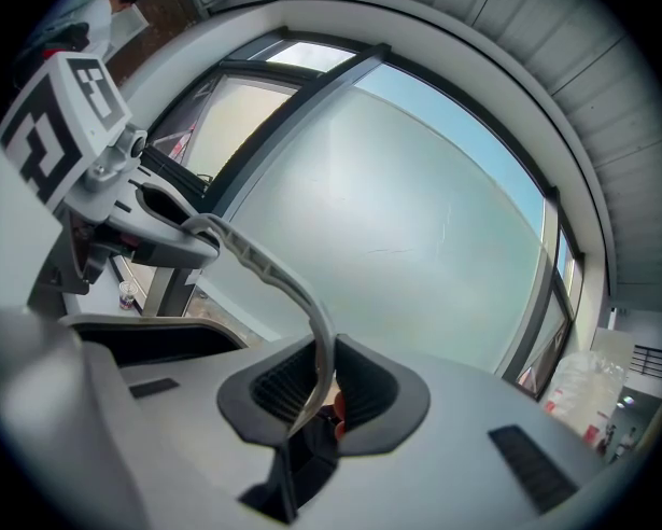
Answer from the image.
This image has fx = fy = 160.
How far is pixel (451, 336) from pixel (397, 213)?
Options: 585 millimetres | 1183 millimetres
585 millimetres
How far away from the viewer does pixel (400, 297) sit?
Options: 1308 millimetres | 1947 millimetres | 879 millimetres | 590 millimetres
590 millimetres
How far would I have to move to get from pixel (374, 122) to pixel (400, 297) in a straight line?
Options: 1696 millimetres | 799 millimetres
799 millimetres
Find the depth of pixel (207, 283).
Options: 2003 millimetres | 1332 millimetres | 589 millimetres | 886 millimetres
589 millimetres
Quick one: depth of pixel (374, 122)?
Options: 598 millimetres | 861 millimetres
598 millimetres
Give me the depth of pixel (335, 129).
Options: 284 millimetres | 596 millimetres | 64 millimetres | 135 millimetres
596 millimetres
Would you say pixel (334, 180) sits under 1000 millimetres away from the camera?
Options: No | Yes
Yes
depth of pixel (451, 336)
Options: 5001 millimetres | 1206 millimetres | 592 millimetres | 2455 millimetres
592 millimetres
